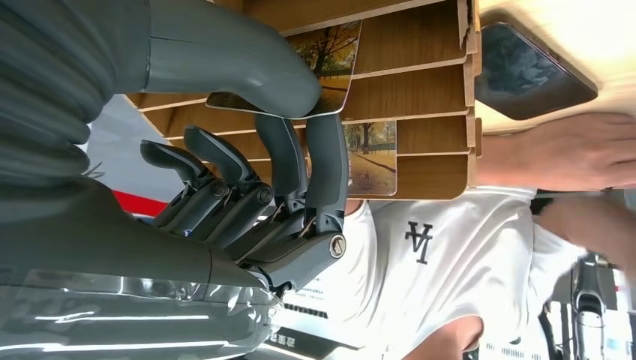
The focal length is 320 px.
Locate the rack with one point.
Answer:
[420,38]

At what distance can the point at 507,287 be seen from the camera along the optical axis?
45.6 centimetres

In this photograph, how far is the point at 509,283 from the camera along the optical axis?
45.6 cm

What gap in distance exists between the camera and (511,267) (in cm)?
45.7
